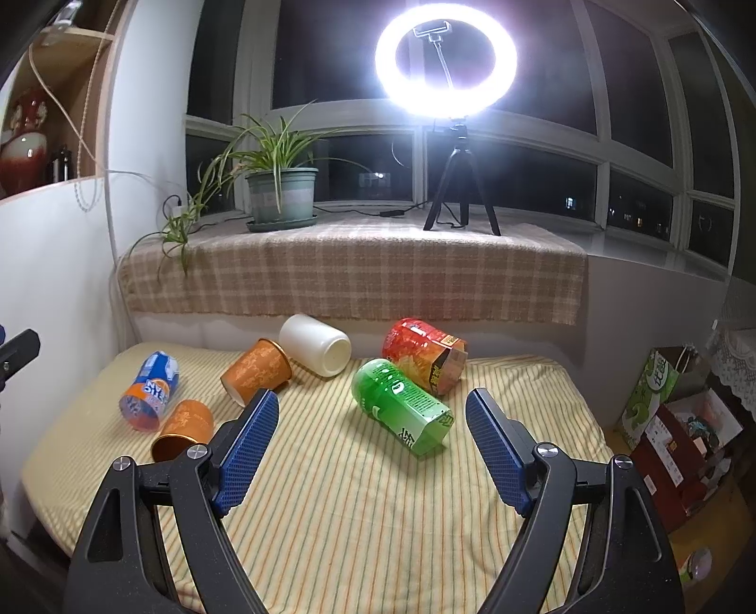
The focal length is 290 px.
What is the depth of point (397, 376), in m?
0.327
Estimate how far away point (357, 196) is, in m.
1.140
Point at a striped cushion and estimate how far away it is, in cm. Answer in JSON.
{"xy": [342, 523], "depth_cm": 21.2}
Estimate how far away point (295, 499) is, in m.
0.233
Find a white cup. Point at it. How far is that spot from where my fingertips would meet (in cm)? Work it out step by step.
Where the fingertips would meet: at (375, 394), depth ≈ 12.9 cm
White cup: at (319, 346), depth ≈ 39.3 cm
Ahead = object depth - fingertip depth = 39.3 - 12.9 = 26.4 cm
Right of the fingertips ≈ -7.5 cm
Down from the fingertips ≈ 0.7 cm
Straight-line distance = √(ahead² + right² + down²) = √(26.4² + (-7.5)² + 0.7²) = 27.5 cm
